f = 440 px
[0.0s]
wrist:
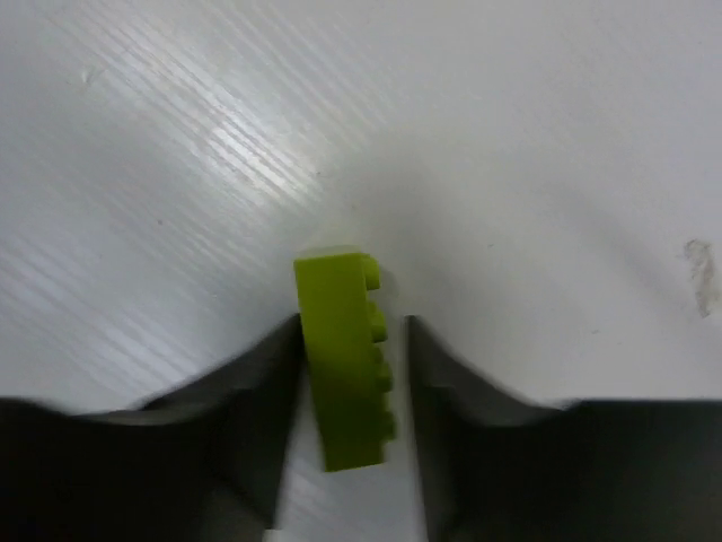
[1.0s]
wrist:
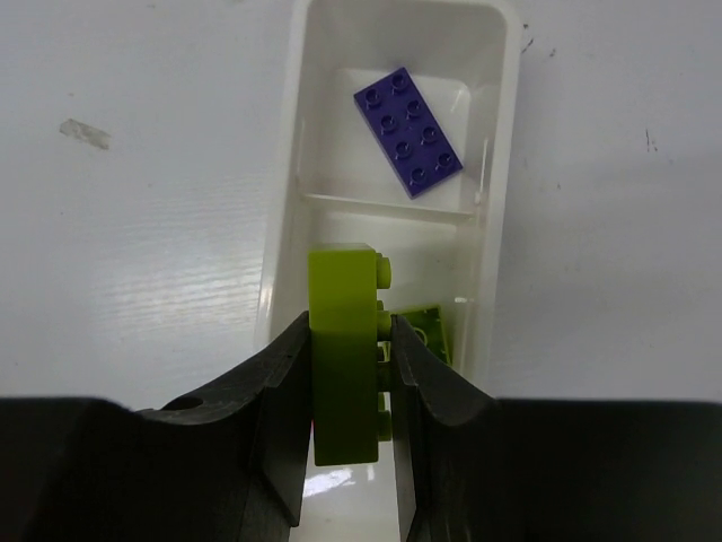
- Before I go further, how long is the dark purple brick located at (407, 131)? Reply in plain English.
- It's 0.064 meters long.
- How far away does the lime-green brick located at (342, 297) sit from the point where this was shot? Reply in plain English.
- Estimated at 0.122 meters.
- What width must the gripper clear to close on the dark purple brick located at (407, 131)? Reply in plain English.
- My estimate is 0.032 meters.
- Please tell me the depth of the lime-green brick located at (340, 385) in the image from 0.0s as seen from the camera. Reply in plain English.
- Roughly 0.126 meters.
